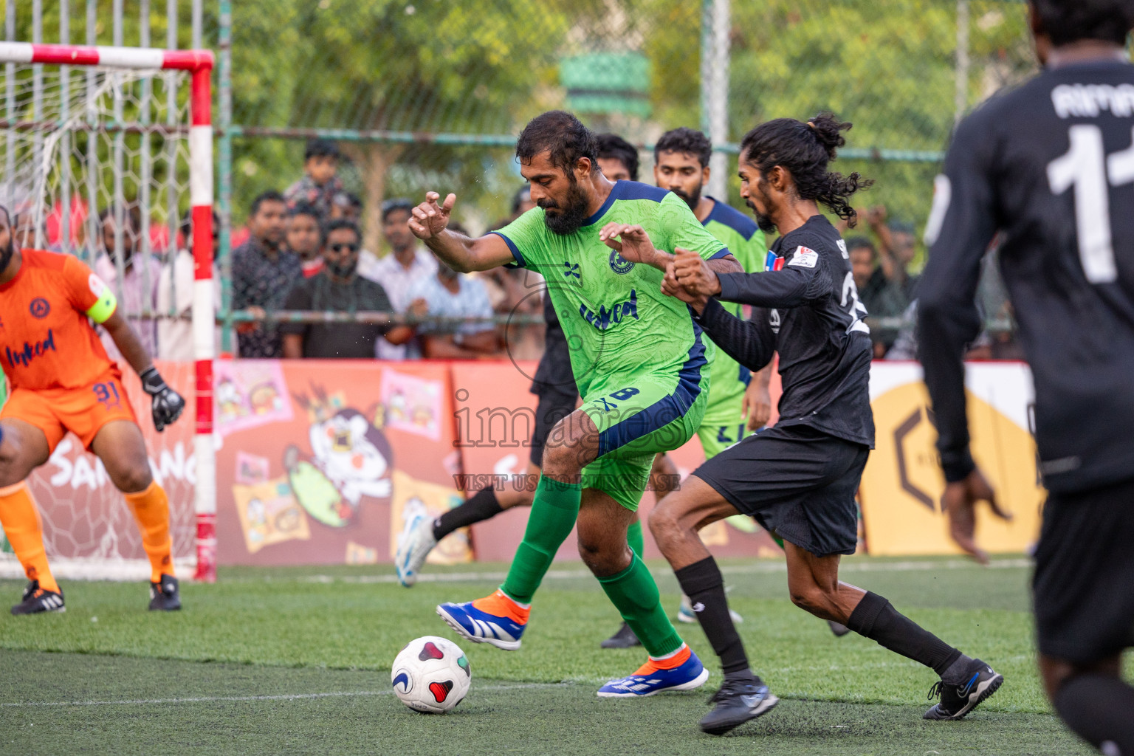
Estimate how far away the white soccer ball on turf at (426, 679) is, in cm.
946.1
